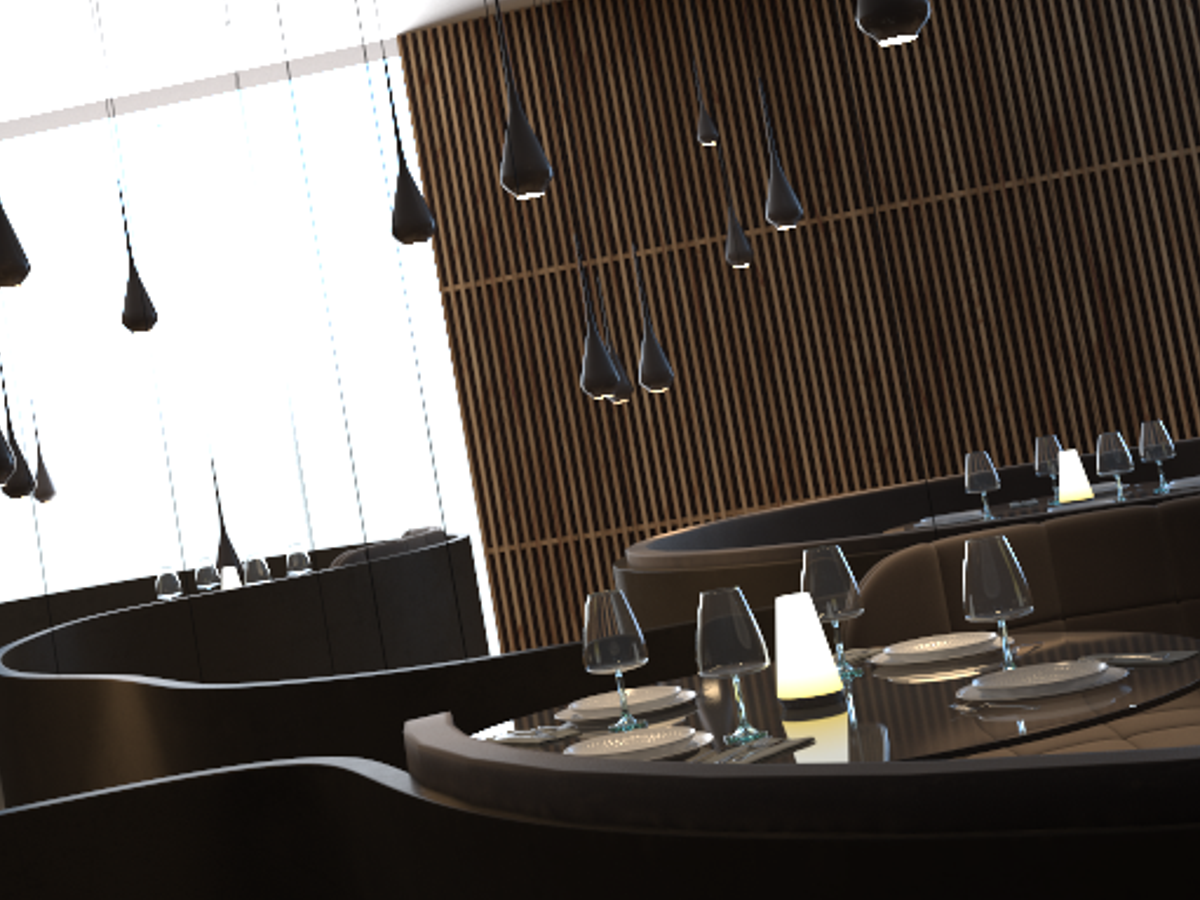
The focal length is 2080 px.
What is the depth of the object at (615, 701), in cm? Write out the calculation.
Opposite edges: (563, 716), (693, 694)
True size ~ 30.5 cm
Size in the image = sqrt((693 - 563)**2 + (716 - 694)**2) = 132 px
Depth = focal length * true size / size in the image = 2080 * 30.5 / 132 = 480.6 cm
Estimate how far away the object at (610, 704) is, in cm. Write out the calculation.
Opposite edges: (559, 715), (695, 698)
True size ~ 31.7 cm
Size in the image = sqrt((695 - 559)**2 + (715 - 698)**2) = 137 px
Depth = focal length * true size / size in the image = 2080 * 31.7 / 137 = 481.3 cm
